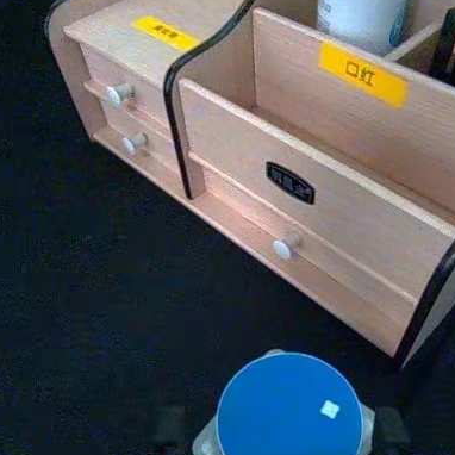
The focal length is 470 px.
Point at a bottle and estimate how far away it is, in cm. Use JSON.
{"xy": [365, 16], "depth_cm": 22.5}
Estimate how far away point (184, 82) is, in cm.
23.8
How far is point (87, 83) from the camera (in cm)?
31.8
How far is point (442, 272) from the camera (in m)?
0.170
